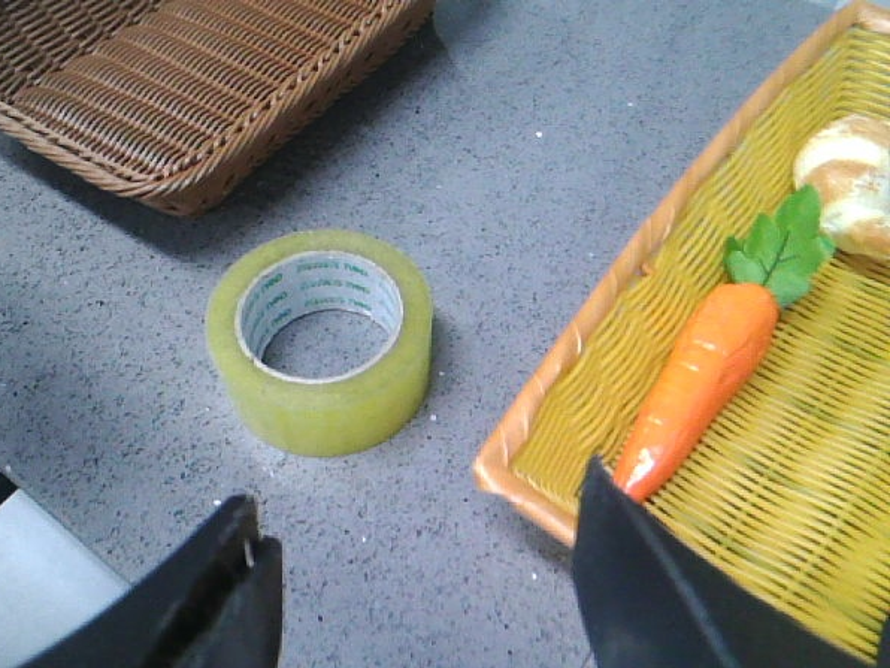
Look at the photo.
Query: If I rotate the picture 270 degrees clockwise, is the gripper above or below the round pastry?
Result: below
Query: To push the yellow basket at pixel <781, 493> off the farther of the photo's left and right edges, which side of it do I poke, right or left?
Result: right
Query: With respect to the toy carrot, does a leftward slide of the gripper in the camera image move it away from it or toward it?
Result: away from it
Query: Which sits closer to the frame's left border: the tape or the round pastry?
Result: the tape
